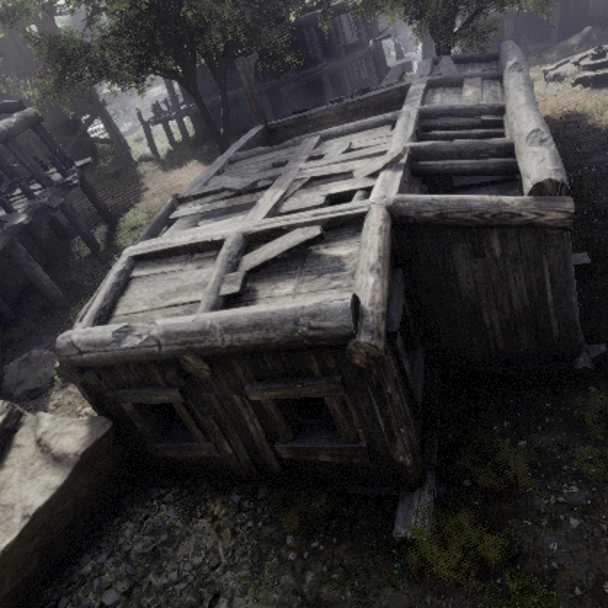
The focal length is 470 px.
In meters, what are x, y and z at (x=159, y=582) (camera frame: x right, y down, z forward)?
(-1.99, 3.87, 6.34)

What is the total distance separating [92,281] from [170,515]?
10.7 m

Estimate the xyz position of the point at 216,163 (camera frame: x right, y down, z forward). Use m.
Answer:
(-2.10, -3.38, 11.57)

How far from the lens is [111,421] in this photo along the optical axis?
22.8 ft

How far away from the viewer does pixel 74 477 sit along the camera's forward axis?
6511 mm

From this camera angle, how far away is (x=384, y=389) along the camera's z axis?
5.38 meters

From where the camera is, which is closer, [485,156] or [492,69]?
[485,156]

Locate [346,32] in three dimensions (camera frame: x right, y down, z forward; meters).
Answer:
(3.00, -18.33, 32.47)

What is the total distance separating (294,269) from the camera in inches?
256

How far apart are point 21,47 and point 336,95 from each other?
18.3 m

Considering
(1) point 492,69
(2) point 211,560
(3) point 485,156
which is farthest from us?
(1) point 492,69

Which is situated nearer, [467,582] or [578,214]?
[467,582]

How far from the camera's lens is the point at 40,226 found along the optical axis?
15546mm

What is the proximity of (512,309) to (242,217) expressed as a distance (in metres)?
4.56

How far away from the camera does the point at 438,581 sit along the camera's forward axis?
17.1 ft

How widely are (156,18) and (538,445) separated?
18.0 metres

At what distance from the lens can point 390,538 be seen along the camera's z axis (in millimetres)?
5917

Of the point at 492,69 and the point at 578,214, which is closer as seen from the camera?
the point at 578,214

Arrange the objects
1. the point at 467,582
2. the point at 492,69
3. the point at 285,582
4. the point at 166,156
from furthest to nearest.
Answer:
the point at 166,156
the point at 492,69
the point at 285,582
the point at 467,582

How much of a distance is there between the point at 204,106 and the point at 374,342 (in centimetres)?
1987

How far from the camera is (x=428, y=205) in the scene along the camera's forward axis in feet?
21.1

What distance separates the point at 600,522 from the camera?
5.32 m

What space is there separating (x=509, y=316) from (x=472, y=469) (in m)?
2.37
